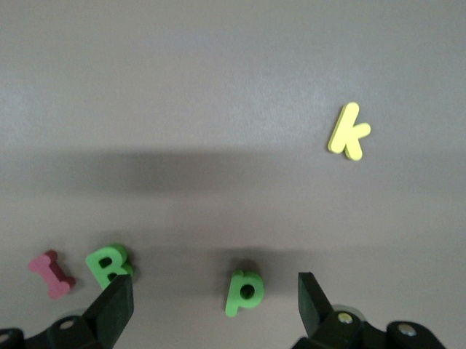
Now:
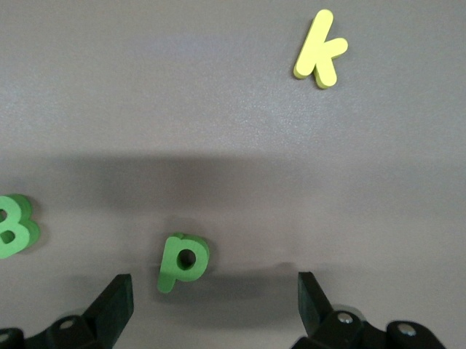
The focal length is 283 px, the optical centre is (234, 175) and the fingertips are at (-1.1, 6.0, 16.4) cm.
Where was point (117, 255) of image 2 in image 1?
[192, 288]
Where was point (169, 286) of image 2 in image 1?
[234, 312]
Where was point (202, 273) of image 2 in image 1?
[259, 301]
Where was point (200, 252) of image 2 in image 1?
[258, 285]
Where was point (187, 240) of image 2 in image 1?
[248, 277]
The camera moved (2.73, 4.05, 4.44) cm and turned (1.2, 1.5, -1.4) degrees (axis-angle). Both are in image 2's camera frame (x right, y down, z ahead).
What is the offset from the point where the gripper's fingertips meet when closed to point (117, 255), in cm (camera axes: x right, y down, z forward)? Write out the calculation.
In image 1: (192, 288)
Lens distortion: small
Without the rotation = (192, 288) rotated by (-1.2, -1.5, 1.4) degrees = (181, 294)
Shift in x = 181 - 117 = 64 px
Pixels from centre = 181 - 234 = -53 px
Depth = (focal length · move right - pixels from centre · move ahead) / shift = (283 · 2.73 - (-53) · 4.44) / 64 = (772.59 - (-235.32)) / 64 = 1007.91 / 64 = 15.7 cm
Right of the camera = (x - centre x) · depth / focal length = (117 - 234) · 15.7 / 283 = -6.5 cm
Down from the camera = (y - centre y) · depth / focal length = (255 - 175) · 15.7 / 283 = 4.4 cm
Offset = (right, down, depth) - fingertips = (-6.5, 4.4, 15.7) - (-1.1, 6.0, 16.4) = (-5.4, -1.6, -0.7) cm
Between the fingers? no
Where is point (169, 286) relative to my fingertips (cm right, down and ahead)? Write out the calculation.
In image 1: (234, 312)
Lens distortion: small
Without the rotation = (234, 312) rotated by (-1.2, -1.5, 1.4) degrees = (223, 319)
Shift in x = 223 - 169 = 54 px
Pixels from centre = 223 - 234 = -11 px
Depth = (focal length · move right - pixels from centre · move ahead) / shift = (283 · 2.73 - (-11) · 4.44) / 54 = (772.59 - (-48.84)) / 54 = 821.43 / 54 = 15.2 cm
Right of the camera = (x - centre x) · depth / focal length = (169 - 234) · 15.2 / 283 = -3.5 cm
Down from the camera = (y - centre y) · depth / focal length = (286 - 175) · 15.2 / 283 = 6.0 cm
Offset = (right, down, depth) - fingertips = (-3.5, 6.0, 15.2) - (-1.1, 6.0, 16.4) = (-2.4, 0.0, -1.2) cm
Between the fingers? maybe
